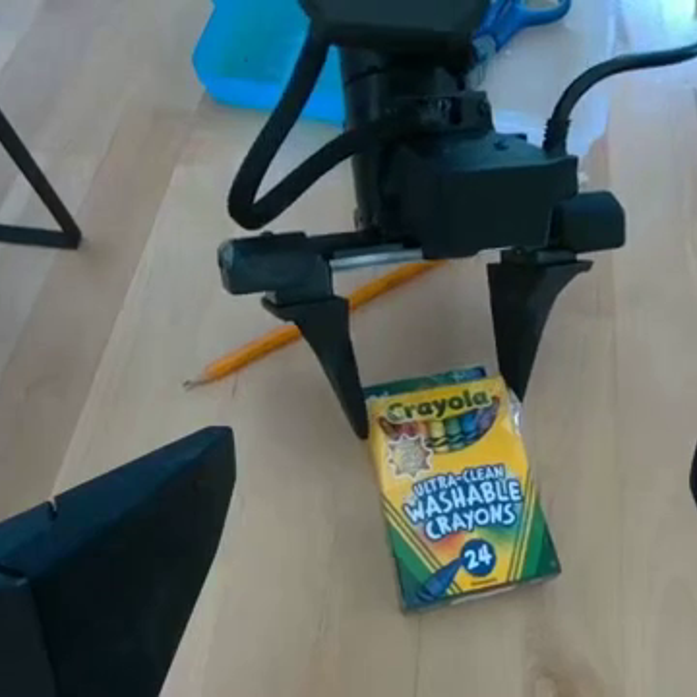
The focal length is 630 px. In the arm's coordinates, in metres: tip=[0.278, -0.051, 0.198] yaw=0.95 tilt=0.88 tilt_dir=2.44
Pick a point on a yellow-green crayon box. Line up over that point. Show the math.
Yellow-green crayon box: at (461, 502)
Going straight down, the gripper lands at: (394, 619)
Gap right in the image ≈ 0.028 m
Gap up in the image ≈ 0.046 m
Image right, in the arm's axes = (cos(yaw), sin(yaw)) = (cos(0.95), sin(0.95)) = (0.582, 0.813)
Image up, in the arm's axes = (-sin(yaw), cos(yaw)) = (-0.813, 0.582)
Move = gap right × image right + gap up × image up = 0.028 × (0.582, 0.813) + 0.046 × (-0.813, 0.582) = (-0.021, 0.050) m
Goal = tip + move = (0.278, -0.051) + (-0.021, 0.050) = (0.257, -0.001) m
Distance to move = √((-0.021)² + 0.050²) = 0.054 m
Lined up before the move (within 0.02 m)? 0.054 ≥ 0.02, so no
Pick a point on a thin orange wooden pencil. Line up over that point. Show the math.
Thin orange wooden pencil: at (388, 281)
Going straight down, the gripper lands at: (394, 619)
Gap right in the image ≈ -0.005 m
Gap up in the image ≈ 0.183 m
Image right, in the arm's axes = (cos(yaw), sin(yaw)) = (cos(0.95), sin(0.95)) = (0.582, 0.813)
Image up, in the arm's axes = (-sin(yaw), cos(yaw)) = (-0.813, 0.582)
Move = gap right × image right + gap up × image up = -0.005 × (0.582, 0.813) + 0.183 × (-0.813, 0.582) = (-0.152, 0.102) m
Goal = tip + move = (0.278, -0.051) + (-0.152, 0.102) = (0.126, 0.051) m
Distance to move = √((-0.152)² + 0.102²) = 0.183 m
Lined up before the move (within 0.02 m)? 0.183 ≥ 0.02, so no
